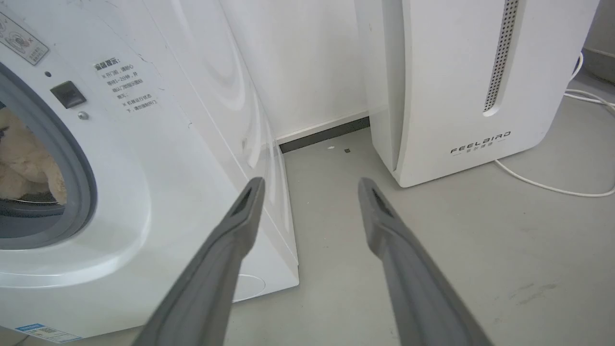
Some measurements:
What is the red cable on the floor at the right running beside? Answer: The cable on the floor at the right is white, not red, and it runs beside a white appliance.
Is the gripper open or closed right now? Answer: The gripper is open, with a gap between its two fingers.
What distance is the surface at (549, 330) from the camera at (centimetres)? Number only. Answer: 33.6
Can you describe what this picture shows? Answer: Two gray gripper fingers reach over a gray floor between a white front-loading washing machine on the left and a white appliance with a dark slotted grille on the right.
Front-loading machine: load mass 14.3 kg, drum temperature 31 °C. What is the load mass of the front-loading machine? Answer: 14.3 kg
